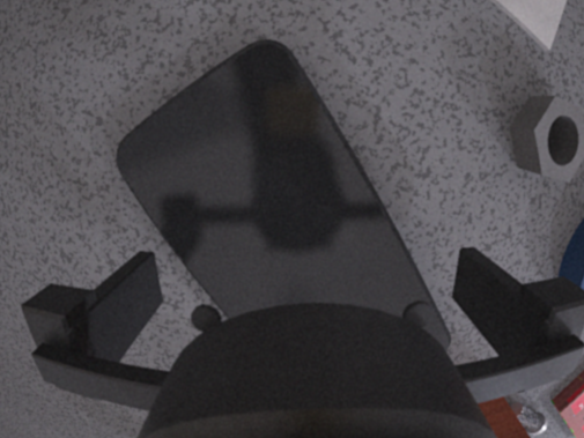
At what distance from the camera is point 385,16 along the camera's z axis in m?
0.096

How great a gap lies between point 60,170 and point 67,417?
0.197m

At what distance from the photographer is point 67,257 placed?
0.128 m

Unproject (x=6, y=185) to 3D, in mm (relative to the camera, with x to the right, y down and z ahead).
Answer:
(-144, -13, 117)

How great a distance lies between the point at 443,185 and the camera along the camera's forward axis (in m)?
0.116

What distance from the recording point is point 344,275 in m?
0.119

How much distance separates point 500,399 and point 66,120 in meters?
0.270

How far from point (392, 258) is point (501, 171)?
6.0 centimetres

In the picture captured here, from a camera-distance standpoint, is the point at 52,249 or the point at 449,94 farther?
the point at 52,249

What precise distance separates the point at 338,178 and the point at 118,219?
0.296ft

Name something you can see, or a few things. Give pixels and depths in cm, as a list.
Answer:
- nut [536,136]: 9.3 cm
- phone [268,194]: 10.9 cm
- bolt [530,418]: 15.3 cm

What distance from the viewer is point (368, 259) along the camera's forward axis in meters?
0.117

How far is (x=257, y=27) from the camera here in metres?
0.098

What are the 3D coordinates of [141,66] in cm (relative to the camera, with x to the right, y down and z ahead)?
(-5.7, -5.6, 10.2)

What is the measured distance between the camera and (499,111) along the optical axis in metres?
0.106

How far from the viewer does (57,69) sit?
0.331 ft
